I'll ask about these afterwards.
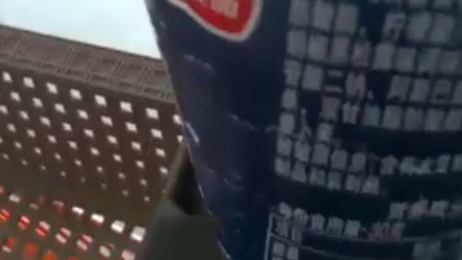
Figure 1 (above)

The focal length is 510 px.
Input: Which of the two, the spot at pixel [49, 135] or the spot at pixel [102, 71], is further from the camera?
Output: The spot at pixel [49, 135].
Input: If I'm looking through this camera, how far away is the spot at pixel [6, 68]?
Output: 20.4cm.
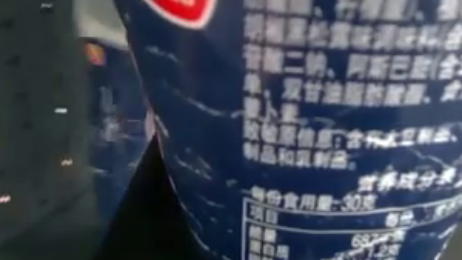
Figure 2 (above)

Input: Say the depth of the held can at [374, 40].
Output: 3.9cm.
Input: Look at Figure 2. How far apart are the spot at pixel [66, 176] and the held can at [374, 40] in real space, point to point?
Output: 35.6cm.
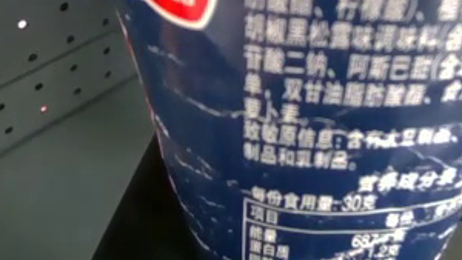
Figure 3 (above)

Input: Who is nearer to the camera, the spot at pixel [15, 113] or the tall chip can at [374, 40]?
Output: The tall chip can at [374, 40].
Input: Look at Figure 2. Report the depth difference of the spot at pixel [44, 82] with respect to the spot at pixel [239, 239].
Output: 24.9cm.
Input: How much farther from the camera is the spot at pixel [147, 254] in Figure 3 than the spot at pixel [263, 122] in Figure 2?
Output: 3.0cm.
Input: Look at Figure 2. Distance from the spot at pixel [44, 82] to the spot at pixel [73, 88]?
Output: 2.4cm.
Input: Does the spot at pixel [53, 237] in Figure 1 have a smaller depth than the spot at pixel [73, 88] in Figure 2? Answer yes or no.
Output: Yes.
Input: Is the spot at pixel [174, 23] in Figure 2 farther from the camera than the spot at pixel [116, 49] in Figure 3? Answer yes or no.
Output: No.
